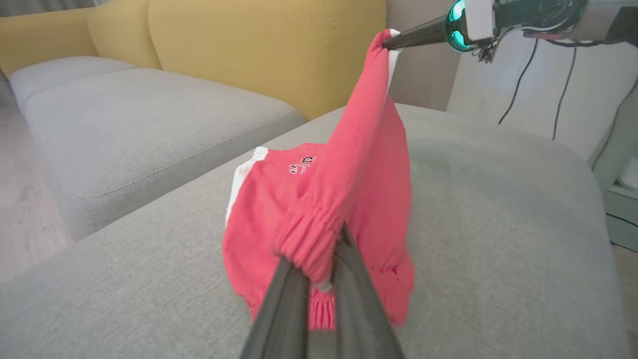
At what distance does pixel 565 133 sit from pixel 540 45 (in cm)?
29.3

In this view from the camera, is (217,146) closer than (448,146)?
No

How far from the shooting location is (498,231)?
0.822 ft

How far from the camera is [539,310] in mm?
189

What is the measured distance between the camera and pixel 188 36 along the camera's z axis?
0.96 meters

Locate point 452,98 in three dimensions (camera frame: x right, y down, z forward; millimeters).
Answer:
(541, -374, 974)

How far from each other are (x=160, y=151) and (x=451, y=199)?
0.51 metres

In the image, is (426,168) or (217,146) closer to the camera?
(426,168)

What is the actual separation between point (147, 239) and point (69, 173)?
347mm

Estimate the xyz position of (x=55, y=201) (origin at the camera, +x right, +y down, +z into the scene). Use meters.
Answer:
(-0.495, 0.020, 0.432)

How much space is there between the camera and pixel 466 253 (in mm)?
225

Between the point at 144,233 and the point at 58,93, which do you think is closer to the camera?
the point at 144,233

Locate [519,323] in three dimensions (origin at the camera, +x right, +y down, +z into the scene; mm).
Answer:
(153, 102, 179)

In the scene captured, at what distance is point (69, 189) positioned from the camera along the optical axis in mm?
404

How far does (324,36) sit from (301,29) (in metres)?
0.07

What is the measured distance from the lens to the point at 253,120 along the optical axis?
0.59 meters

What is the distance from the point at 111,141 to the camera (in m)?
0.48

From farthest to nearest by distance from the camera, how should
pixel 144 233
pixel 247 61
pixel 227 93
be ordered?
pixel 247 61 > pixel 227 93 > pixel 144 233

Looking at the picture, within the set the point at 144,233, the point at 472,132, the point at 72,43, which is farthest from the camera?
the point at 72,43

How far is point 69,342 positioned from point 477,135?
57.5cm

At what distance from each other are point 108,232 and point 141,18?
1408mm

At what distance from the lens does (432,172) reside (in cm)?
32.5

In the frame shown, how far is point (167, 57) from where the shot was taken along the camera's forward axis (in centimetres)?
115.2
